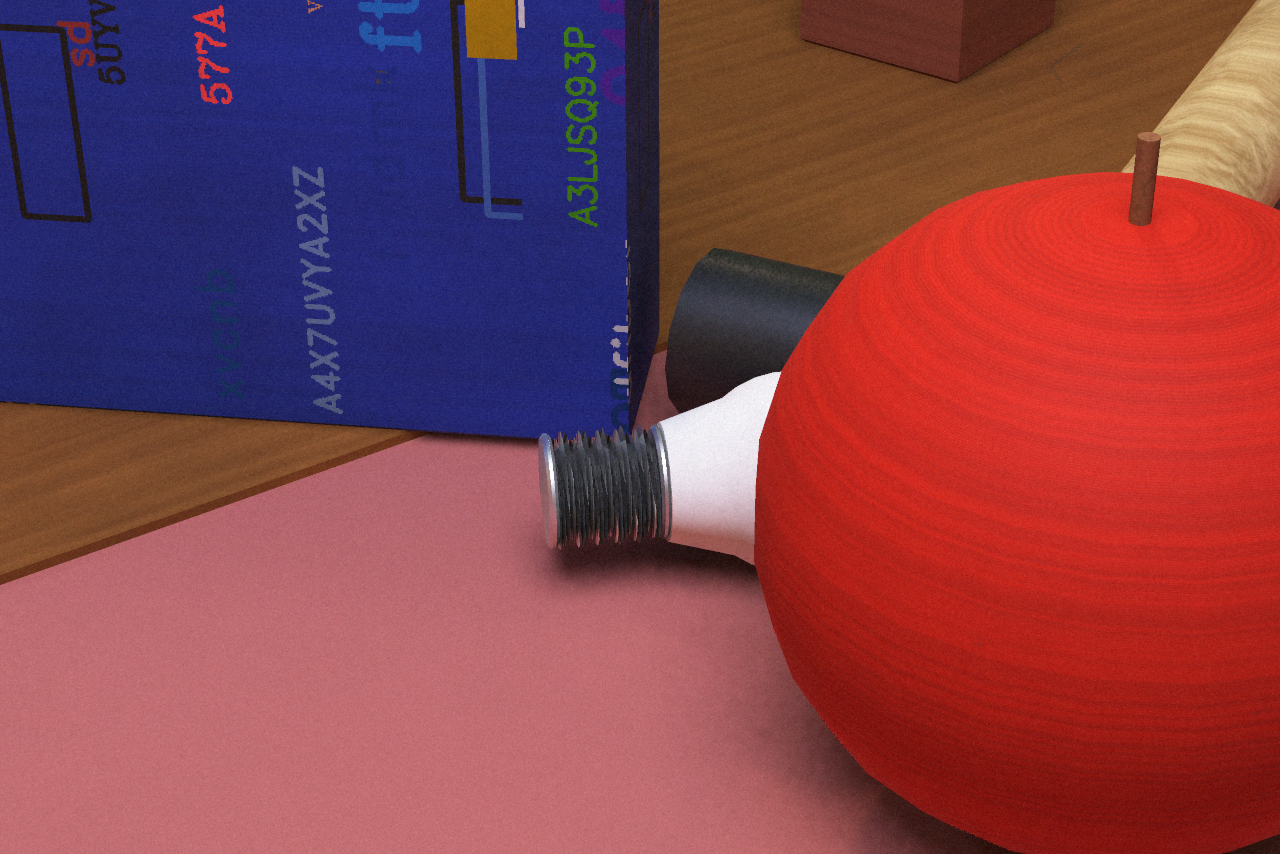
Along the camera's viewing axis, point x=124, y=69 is 347 millimetres out.
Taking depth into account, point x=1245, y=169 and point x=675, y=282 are 99 millimetres apart.
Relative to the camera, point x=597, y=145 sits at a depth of 343 millimetres.
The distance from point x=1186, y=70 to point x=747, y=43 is 92 millimetres.
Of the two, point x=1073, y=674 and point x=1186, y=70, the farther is point x=1186, y=70.
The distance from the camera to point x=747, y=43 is 509 millimetres.
